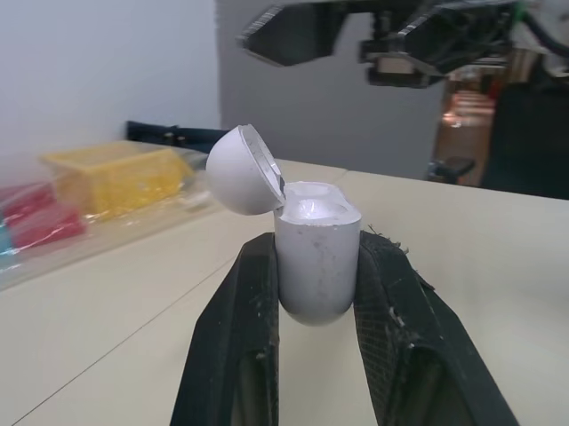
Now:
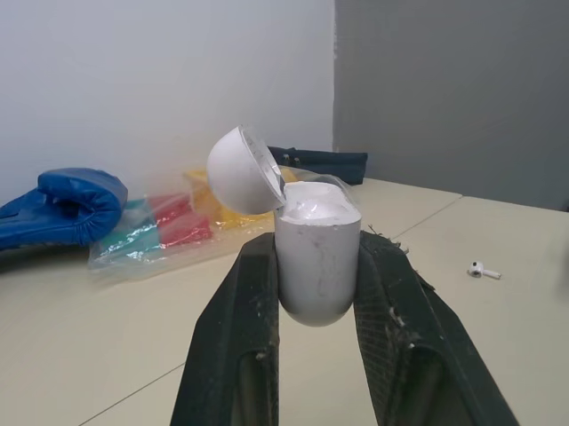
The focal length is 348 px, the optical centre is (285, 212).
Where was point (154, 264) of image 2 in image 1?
[6, 273]
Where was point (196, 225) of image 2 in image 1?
[60, 221]
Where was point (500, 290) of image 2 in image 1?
hidden
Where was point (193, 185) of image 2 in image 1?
[55, 172]
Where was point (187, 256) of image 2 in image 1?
[51, 258]
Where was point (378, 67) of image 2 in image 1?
hidden
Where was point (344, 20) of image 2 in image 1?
out of view
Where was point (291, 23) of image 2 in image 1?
out of view
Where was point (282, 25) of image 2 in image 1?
out of view
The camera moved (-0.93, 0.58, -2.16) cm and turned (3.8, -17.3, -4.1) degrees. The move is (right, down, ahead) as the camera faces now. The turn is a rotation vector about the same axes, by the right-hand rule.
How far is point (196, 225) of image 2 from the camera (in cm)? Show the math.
Same point in image 1: (60, 221)
Lens distortion: small
Corrected for the turn = (60, 221) rotated by (-3.8, 17.3, 4.1) degrees = (187, 231)
Parallax in x = 187 - 196 = -9 px, too small to triangulate
Depth by eye ~ 48.3 cm
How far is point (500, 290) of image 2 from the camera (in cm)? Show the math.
Same point in image 1: hidden, so can't triangulate
Depth by eye ~ 34.2 cm
